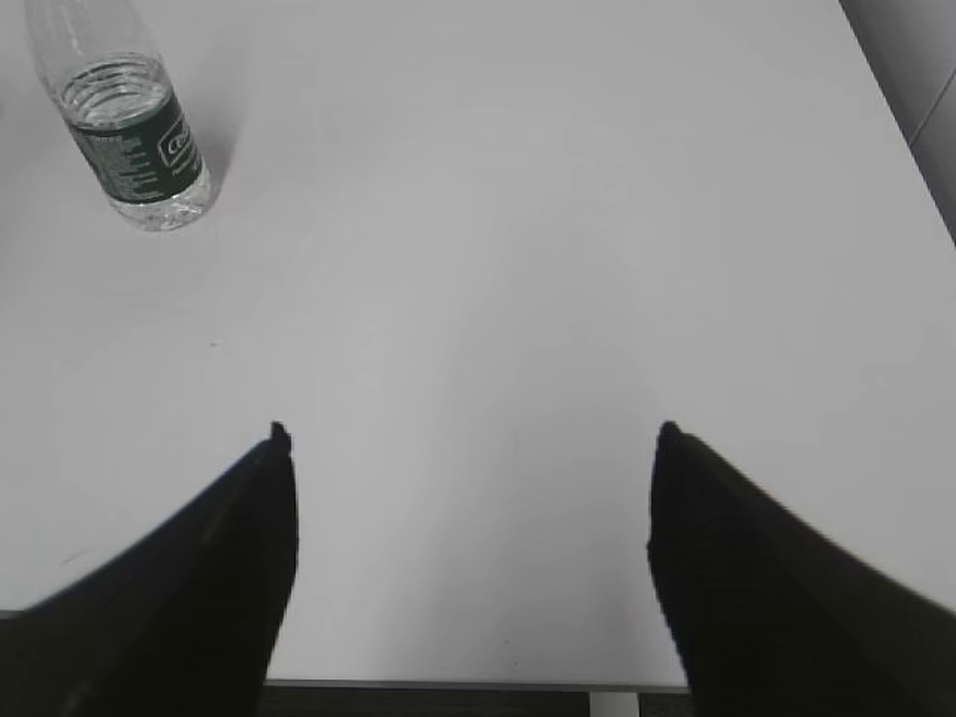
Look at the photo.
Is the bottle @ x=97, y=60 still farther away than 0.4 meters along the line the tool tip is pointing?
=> no
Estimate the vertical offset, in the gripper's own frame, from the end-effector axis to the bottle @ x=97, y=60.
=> 0.044 meters up
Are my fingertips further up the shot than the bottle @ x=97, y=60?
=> no
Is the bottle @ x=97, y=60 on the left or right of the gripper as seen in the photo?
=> left
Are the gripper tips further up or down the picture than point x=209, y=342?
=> down
